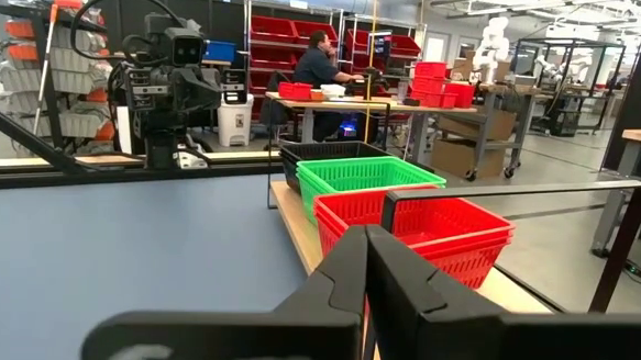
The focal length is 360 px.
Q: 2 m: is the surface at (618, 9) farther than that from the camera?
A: yes
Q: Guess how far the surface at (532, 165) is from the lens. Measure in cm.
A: 383.3
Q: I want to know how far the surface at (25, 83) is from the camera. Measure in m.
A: 2.061
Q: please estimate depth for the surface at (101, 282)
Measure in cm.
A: 37.4
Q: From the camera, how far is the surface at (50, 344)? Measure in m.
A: 0.298
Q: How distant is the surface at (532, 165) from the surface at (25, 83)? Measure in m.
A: 4.412
